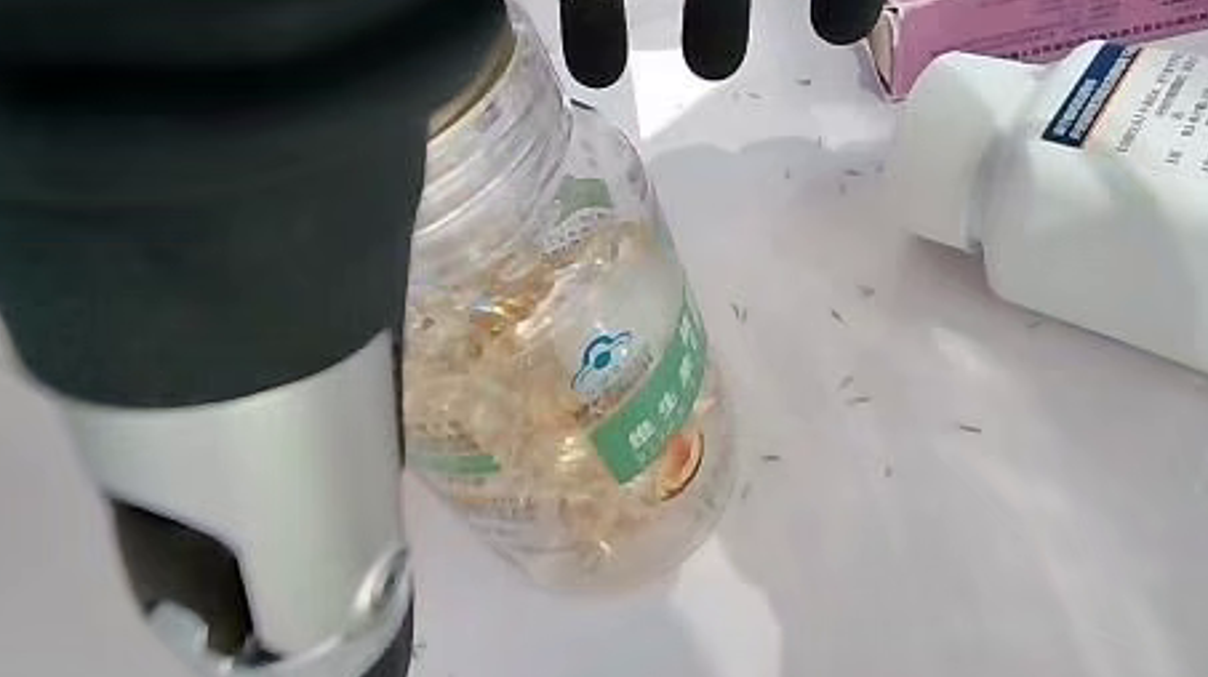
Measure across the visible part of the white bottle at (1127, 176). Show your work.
True size ≈ 4.8 cm
Edges: (1077, 323), (1171, 51)
Size in the image = √((1171 − 1077)² + (323 − 51)²) = 288 px
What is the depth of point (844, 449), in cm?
14.3
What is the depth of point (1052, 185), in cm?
13.2
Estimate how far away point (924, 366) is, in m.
0.151
